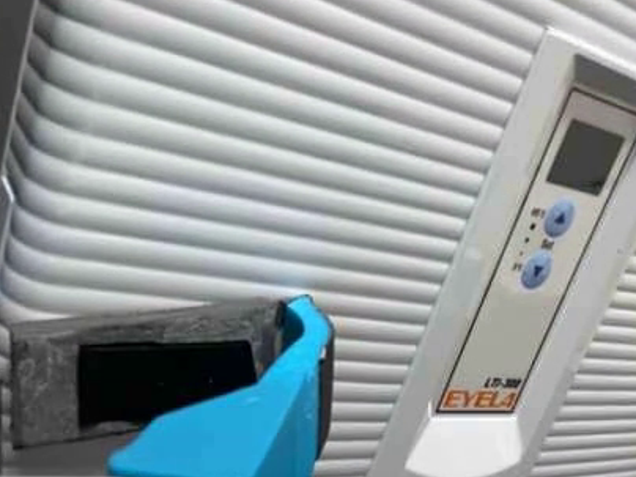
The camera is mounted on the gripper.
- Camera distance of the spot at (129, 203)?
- 6.5 inches
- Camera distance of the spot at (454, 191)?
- 8.0 inches
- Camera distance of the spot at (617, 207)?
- 9.3 inches
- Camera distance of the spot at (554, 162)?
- 8.5 inches
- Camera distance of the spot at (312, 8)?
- 6.4 inches
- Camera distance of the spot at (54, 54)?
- 6.0 inches
